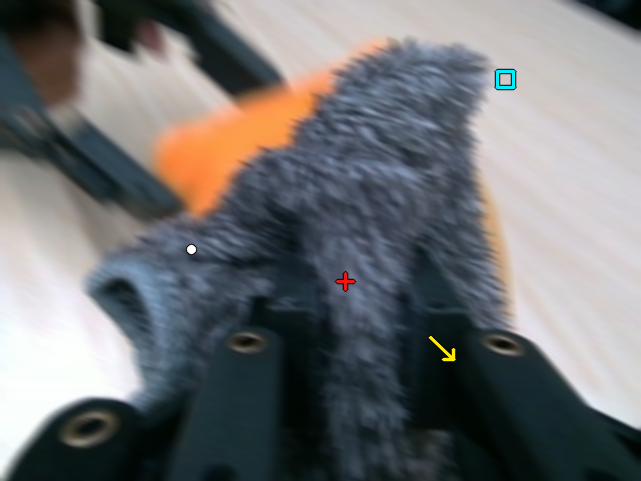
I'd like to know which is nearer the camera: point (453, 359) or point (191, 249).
Point (453, 359).
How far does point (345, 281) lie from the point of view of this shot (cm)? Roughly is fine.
Approx. 8cm.
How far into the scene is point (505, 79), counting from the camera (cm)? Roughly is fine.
Approx. 37cm.
